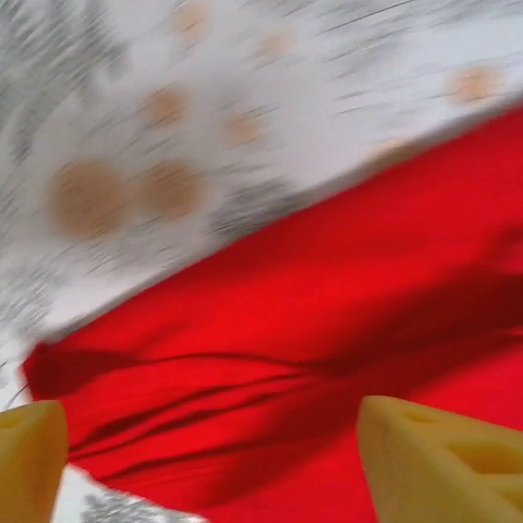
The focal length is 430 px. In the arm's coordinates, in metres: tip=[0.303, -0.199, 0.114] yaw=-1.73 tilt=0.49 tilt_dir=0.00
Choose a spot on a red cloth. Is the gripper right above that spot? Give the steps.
Red cloth: at (211, 394)
Where the gripper would land: (228, 346)
Gap right in the picture ~ -0.008 m
Gap up in the picture ~ -0.021 m
Picture right, in the arm's axes = (cos(yaw), sin(yaw)) = (cos(-1.73), sin(-1.73)) = (-0.159, -0.987)
Picture up, in the arm's axes = (-sin(yaw), cos(yaw)) = (0.987, -0.159)
Move = gap right * picture right + gap up * picture up = -0.008 * (-0.159, -0.987) + (-0.021) * (0.987, -0.159) = (-0.019, 0.011) m
New position = tip + move = (0.303, -0.199) + (-0.019, 0.011) = (0.284, -0.188) m
Distance to move = sqrt((-0.019)**2 + 0.011**2) = 0.022 m
Lined up (within 0.02 m)? 0.022 >= 0.02, so no
